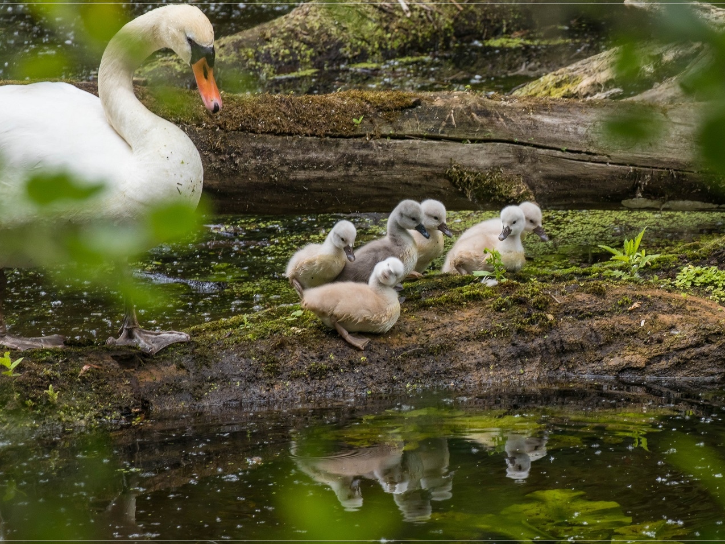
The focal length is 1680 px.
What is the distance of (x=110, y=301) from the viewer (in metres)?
13.3

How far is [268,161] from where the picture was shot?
1332cm

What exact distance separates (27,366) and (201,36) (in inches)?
73.2

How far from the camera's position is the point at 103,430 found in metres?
8.31

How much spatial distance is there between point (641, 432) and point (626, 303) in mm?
2042

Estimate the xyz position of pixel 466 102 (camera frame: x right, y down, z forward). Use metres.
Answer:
(0.85, -1.38, 13.70)

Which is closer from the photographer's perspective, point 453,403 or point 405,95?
point 453,403

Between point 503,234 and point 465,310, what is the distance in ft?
6.11

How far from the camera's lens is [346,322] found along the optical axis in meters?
9.15

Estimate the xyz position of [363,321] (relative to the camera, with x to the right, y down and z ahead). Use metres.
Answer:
(0.00, 0.27, 9.09)

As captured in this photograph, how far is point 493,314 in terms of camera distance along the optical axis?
32.0 feet

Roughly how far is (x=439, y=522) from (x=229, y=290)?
24.7 ft

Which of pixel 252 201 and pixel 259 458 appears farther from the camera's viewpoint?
pixel 252 201

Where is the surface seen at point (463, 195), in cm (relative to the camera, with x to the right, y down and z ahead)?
(83, -63, 1383)

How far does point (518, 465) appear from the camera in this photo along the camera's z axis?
24.2ft

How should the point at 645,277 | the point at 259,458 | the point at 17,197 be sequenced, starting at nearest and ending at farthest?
1. the point at 17,197
2. the point at 259,458
3. the point at 645,277

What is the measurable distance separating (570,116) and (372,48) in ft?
38.8

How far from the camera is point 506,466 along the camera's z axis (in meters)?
7.37

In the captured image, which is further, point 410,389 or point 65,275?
point 410,389

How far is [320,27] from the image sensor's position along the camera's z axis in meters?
25.4

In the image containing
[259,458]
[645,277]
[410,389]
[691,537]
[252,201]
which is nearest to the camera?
[691,537]

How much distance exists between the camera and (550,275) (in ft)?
37.2

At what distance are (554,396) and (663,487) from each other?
89.3 inches
